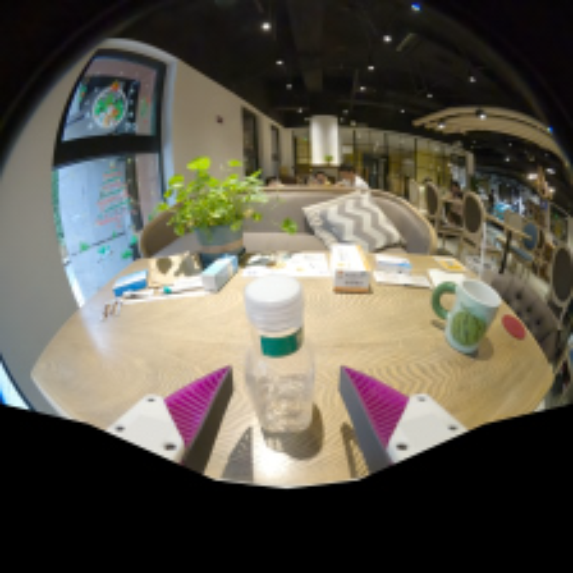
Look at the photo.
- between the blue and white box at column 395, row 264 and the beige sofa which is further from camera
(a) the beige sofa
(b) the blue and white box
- (a)
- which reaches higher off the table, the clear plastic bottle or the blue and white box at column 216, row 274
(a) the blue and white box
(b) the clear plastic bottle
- (b)
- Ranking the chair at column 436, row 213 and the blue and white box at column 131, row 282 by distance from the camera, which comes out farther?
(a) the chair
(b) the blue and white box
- (a)
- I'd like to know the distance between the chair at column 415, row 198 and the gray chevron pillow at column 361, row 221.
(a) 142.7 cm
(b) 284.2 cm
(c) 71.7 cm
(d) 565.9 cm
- (b)
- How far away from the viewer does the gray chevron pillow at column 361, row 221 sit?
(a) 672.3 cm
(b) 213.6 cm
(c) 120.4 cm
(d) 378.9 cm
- (c)
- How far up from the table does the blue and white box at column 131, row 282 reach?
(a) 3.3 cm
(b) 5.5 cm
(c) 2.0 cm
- (a)
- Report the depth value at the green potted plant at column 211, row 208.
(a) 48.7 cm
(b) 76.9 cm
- (a)
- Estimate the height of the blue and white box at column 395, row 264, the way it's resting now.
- 2.4 cm
